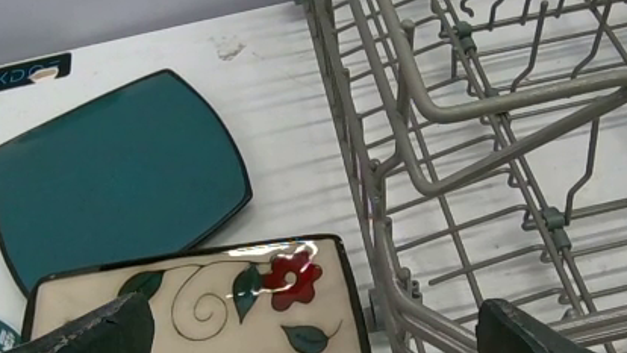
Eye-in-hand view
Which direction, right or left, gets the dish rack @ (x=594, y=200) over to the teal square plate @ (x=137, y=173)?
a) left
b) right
a

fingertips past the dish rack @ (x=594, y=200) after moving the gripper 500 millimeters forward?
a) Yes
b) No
a

